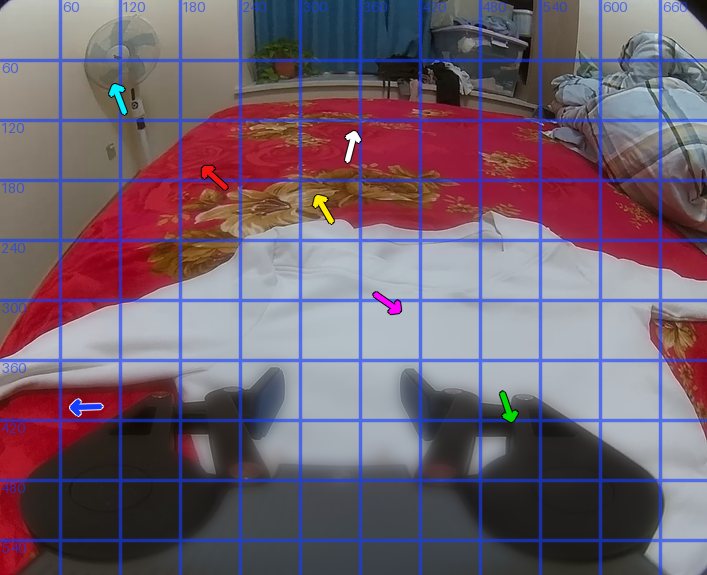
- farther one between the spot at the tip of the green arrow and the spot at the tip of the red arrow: The spot at the tip of the red arrow.
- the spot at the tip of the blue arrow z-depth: 8.0 inches.
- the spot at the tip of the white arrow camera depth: 32.9 inches.
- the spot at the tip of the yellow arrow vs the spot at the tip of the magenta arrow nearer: The spot at the tip of the magenta arrow.
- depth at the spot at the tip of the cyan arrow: 46.2 inches.
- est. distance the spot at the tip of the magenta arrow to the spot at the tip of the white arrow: 28.2 inches.
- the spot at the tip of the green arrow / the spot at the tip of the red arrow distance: 28.4 inches.
